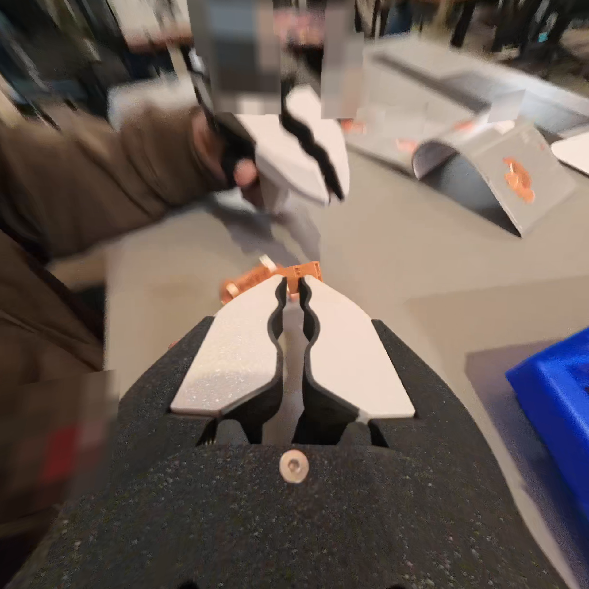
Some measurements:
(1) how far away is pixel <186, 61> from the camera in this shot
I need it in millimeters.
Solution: From the lens, pixel <186, 61> is about 1401 mm away.
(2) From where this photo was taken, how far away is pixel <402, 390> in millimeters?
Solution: The distance from the camera to pixel <402, 390> comes out to 70 mm.
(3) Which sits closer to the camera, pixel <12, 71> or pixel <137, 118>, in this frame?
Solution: For pixel <12, 71> versus pixel <137, 118>, closer to the camera is pixel <137, 118>.
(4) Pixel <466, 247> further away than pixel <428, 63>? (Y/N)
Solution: N
